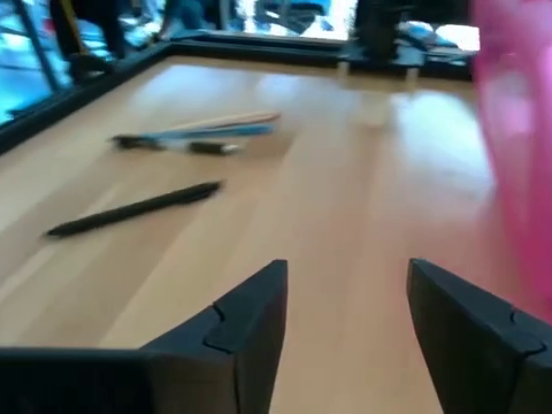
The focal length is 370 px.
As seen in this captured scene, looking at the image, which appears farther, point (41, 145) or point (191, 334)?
point (41, 145)

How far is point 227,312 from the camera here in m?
0.072

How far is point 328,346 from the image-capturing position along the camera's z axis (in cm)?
21.9

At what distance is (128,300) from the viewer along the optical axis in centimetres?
25.2

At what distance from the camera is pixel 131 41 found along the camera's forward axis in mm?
2710

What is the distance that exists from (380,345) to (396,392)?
0.029 m

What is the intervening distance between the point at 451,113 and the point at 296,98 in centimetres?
20.7

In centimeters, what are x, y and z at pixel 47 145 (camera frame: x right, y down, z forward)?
(-25.0, -6.8, 42.5)

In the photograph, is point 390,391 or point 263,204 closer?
point 390,391

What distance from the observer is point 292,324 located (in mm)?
232

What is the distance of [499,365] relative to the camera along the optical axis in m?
0.059

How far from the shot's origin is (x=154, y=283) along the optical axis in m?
0.263

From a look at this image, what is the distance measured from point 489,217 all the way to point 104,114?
0.456 metres

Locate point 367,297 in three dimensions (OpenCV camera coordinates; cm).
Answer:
(6.2, 6.1, 24.7)

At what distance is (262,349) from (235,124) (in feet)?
1.316

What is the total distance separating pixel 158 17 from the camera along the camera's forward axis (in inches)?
88.47

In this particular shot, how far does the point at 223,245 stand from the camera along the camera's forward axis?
290 mm

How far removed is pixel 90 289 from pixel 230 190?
14.1 cm

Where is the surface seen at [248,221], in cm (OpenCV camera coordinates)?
(-2.2, 1.2, 31.2)

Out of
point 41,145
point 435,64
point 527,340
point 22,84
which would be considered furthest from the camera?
point 22,84

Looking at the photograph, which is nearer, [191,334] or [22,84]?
[191,334]

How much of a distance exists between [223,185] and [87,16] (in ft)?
9.175

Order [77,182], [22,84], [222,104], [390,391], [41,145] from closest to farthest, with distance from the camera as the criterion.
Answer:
[390,391] → [77,182] → [41,145] → [222,104] → [22,84]
